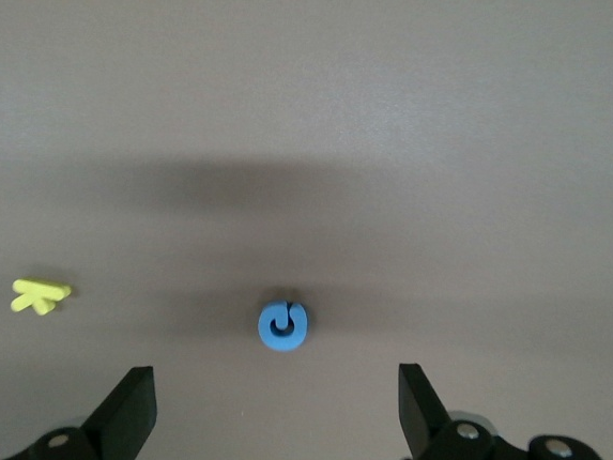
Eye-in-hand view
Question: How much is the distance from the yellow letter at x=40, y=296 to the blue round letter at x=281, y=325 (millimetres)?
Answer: 158 mm

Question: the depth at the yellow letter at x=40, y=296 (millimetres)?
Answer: 266 mm

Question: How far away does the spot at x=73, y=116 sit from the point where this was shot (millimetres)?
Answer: 251 mm

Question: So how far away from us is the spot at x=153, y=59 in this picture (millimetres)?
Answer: 243 mm

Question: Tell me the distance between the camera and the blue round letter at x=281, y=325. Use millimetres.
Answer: 266 mm

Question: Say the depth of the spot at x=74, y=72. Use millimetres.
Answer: 246 mm

